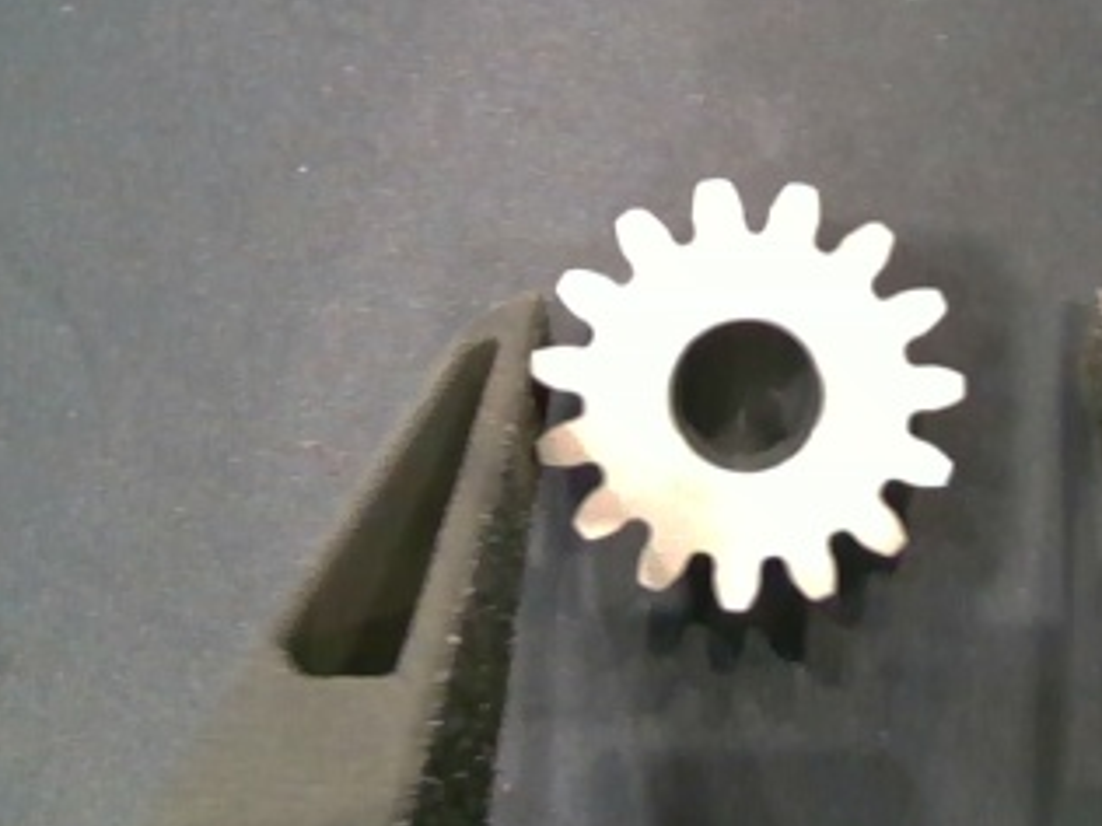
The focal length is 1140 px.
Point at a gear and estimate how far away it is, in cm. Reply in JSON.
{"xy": [746, 383], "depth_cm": 12.8}
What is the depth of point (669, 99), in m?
0.136
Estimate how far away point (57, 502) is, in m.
0.139
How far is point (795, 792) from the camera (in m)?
0.139
